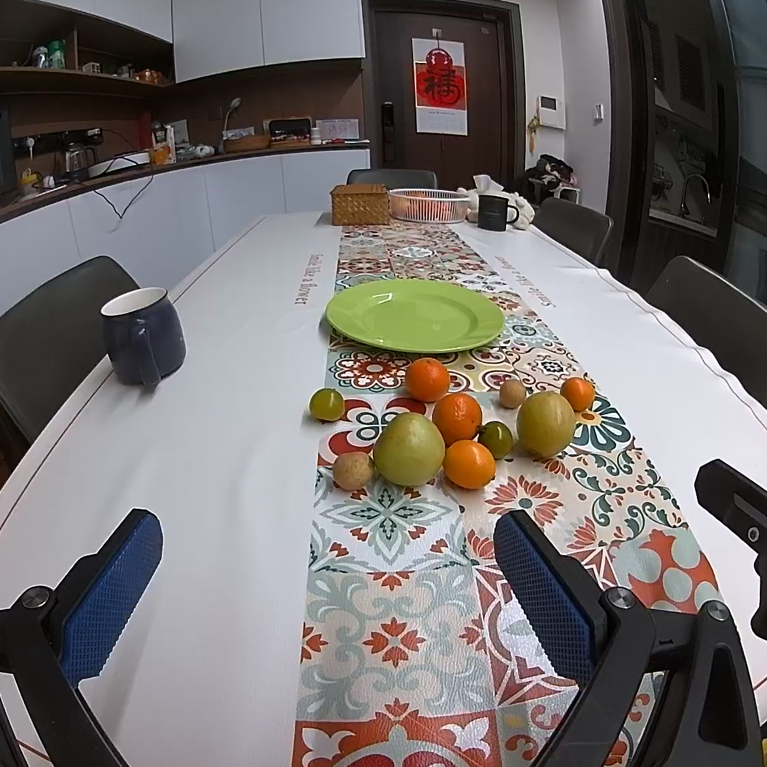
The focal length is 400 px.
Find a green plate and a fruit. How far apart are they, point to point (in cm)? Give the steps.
Green plate: at (403, 314), depth: about 49.3 cm
Fruit: at (410, 448), depth: about 24.9 cm
Gap across the image: about 14.3 cm
Depth gap = 49.3 - 24.9 = 24.4 cm
Straight-line distance = sqrt(gap across the image^2 + depth gap^2) = sqrt(14.3^2 + 24.4^2) = 28.3 cm
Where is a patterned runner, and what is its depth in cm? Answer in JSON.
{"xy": [432, 693], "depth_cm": 15.5}
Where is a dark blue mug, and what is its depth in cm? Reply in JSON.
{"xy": [144, 341], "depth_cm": 35.7}
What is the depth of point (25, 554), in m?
0.223
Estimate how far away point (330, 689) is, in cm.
16.2
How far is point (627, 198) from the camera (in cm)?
141.5
